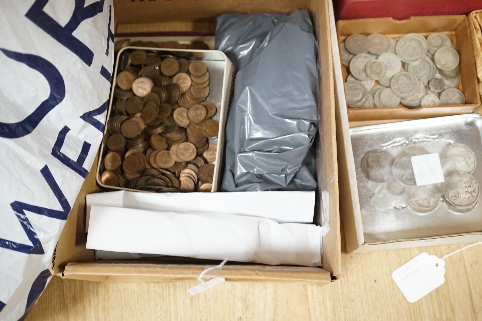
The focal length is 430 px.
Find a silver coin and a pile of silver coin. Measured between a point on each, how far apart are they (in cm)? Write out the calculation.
Silver coin: pixel (458, 159), depth ≈ 49.2 cm
Pile of silver coin: pixel (401, 71), depth ≈ 51.8 cm
Difference in the image plane ≈ 11.9 cm
Depth difference = 51.8 - 49.2 = 2.6 cm
Total distance = √(difference in the image plane² + depth difference²) = √(11.9² + 2.6²) = 12.2 cm
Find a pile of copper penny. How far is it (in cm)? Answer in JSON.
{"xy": [161, 124], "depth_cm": 48.6}
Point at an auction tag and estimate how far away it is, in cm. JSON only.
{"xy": [420, 276], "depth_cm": 46.2}
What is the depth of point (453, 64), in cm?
50.9
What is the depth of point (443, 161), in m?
0.493
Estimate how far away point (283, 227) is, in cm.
42.6
